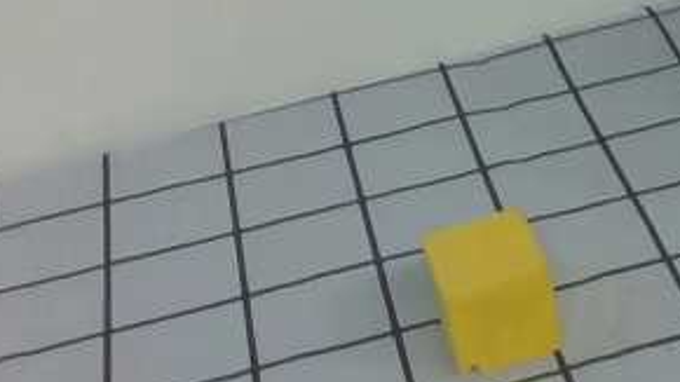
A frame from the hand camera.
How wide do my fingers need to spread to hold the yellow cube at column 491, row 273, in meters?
0.035 m
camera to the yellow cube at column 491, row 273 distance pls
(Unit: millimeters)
451 mm
